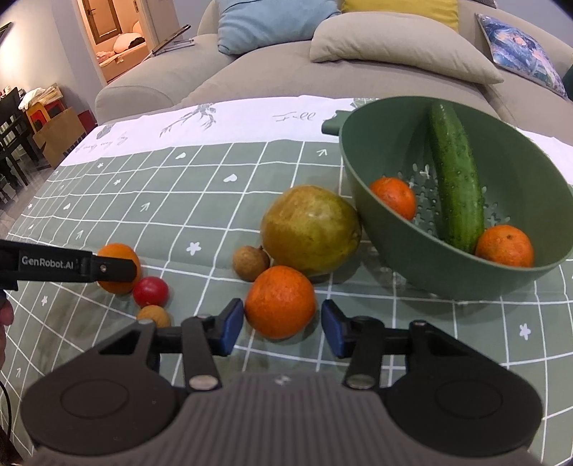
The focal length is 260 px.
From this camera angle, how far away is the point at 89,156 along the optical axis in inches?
17.34

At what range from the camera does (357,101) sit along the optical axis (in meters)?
0.383

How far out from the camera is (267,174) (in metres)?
0.286

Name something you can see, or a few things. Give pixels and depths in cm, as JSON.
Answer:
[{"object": "cucumber", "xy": [455, 179], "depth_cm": 17.3}, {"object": "green bowl", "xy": [430, 258], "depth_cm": 12.4}]

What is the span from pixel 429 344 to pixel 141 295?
19.6cm

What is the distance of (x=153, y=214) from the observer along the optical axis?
0.899 feet

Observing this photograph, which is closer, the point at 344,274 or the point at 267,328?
the point at 267,328

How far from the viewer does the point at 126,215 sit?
284 millimetres

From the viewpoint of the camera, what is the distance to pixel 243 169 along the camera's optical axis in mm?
301

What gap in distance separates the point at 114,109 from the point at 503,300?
0.885 m

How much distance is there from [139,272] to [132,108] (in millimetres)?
595

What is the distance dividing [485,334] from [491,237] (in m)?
0.071

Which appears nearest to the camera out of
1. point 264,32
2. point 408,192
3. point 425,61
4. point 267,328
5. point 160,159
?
point 267,328

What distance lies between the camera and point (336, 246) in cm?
16.1

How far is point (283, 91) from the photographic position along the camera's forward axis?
447 millimetres

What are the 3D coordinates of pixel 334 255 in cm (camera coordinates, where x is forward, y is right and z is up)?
(16.5, 3.2, -0.9)

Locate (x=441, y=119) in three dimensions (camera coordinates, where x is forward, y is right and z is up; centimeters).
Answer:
(18.7, 13.8, 10.6)

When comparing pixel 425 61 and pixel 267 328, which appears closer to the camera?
pixel 267 328
